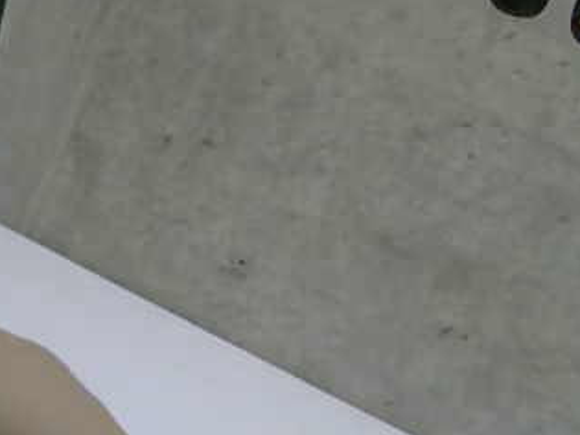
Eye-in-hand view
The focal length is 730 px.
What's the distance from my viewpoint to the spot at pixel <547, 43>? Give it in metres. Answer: Approx. 0.620 meters.
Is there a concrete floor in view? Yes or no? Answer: Yes.
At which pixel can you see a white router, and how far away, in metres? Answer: Can't see any white router.
